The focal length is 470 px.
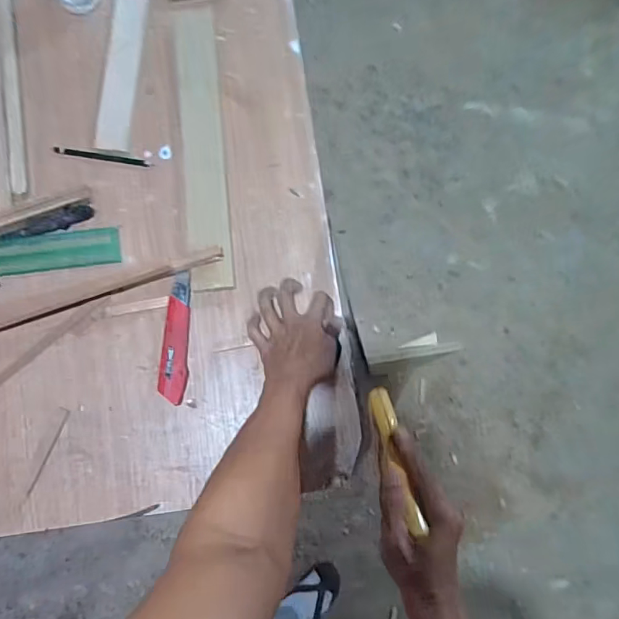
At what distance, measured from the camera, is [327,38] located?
1.599 metres

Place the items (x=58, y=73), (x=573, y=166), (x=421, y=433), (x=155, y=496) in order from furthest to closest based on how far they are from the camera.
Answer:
(x=573, y=166), (x=421, y=433), (x=58, y=73), (x=155, y=496)

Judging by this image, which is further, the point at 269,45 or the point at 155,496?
the point at 269,45

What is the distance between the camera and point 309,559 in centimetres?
119.7

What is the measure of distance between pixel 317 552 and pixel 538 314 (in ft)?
2.995

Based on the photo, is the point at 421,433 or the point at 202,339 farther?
the point at 421,433

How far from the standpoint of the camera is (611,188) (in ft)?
4.789

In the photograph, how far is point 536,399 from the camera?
4.432 feet

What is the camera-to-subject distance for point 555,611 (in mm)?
1199

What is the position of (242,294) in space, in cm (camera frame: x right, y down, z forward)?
(-8.8, -1.6, 61.3)

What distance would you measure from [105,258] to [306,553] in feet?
3.155

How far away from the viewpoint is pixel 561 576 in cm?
122.3

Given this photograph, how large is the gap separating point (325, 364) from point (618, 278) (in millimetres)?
1243

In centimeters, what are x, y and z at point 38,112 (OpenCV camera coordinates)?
(-36.5, -25.9, 64.9)

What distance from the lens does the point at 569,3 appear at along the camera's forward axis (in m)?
1.568

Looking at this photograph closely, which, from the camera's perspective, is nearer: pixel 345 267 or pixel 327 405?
pixel 327 405

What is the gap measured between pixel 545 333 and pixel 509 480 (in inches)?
16.86

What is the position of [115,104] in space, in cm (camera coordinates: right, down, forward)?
(-26.4, -27.1, 66.0)

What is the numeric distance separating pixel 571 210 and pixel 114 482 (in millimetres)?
1426

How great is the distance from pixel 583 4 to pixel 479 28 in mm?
292

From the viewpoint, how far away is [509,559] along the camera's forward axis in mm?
1223

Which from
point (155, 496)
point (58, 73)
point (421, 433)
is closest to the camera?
point (155, 496)

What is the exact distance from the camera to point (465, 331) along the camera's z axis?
1386mm
